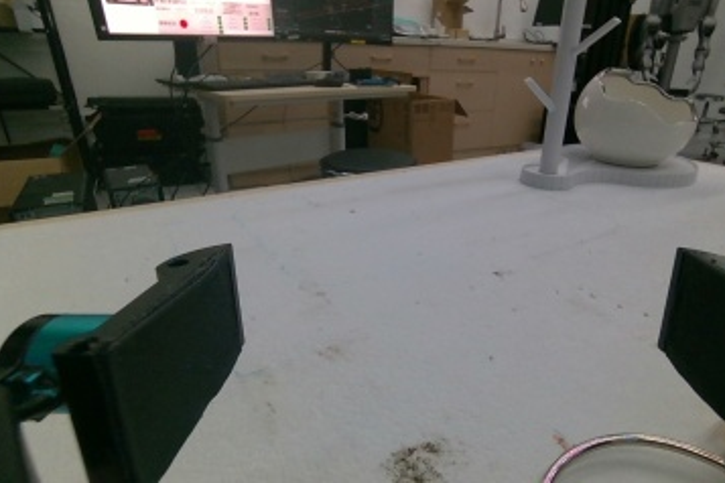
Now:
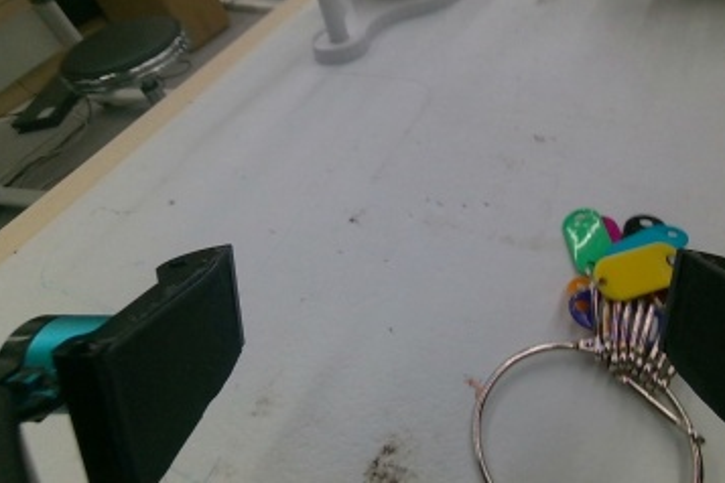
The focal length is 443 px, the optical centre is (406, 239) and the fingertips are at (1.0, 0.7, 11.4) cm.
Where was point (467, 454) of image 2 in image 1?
out of view
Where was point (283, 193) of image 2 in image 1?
[443, 237]
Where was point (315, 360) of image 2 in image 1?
[401, 345]
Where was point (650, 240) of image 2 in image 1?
out of view
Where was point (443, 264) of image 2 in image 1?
[574, 336]
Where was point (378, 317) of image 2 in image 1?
[484, 344]
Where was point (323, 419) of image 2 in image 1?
[381, 389]
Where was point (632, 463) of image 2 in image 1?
out of view
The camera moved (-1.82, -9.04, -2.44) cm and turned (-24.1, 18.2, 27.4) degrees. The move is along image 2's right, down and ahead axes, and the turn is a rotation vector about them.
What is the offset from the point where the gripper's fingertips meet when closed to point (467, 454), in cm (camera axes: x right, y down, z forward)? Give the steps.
Same point in image 1: out of view, so can't triangulate
Depth by eye ≈ 19.6 cm
Right of the camera = (x - centre x) · depth / focal length = (467 - 406) · 19.6 / 443 = 2.7 cm
Down from the camera = (y - centre y) · depth / focal length = (454 - 239) · 19.6 / 443 = 9.5 cm
From the fingertips = (right, down, depth) - fingertips = (2.7, 9.5, 19.6) - (1.0, 0.7, 11.4) = (1.7, 8.8, 8.2) cm
If I closed now, would that point be between the fingertips? no
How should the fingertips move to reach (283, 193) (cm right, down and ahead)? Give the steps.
Same point in image 1: (443, 237)
Lens distortion: small
With the camera's turn undone = (443, 237) rotated by (24.1, -18.2, -27.4) degrees = (245, 59)
Disparity in y = 59 - 193 = -134 px
Pixels from centre = 59 - 239 = -180 px
Depth = (focal length · move down - pixels from centre · move ahead) / disparity = (443 · (-9.04) - (-180) · (-2.44)) / (-134) = (-4004.72 - 439.2) / (-134) = -4443.92 / (-134) = 33.2 cm
Right of the camera = (x - centre x) · depth / focal length = (283 - 406) · 33.2 / 443 = -9.2 cm
Down from the camera = (y - centre y) · depth / focal length = (193 - 239) · 33.2 / 443 = -3.4 cm
From the fingertips = (right, down, depth) - fingertips = (-9.2, -3.4, 33.2) - (1.0, 0.7, 11.4) = (-10.2, -4.1, 21.8) cm
If I closed now, would that point be between the fingertips? no
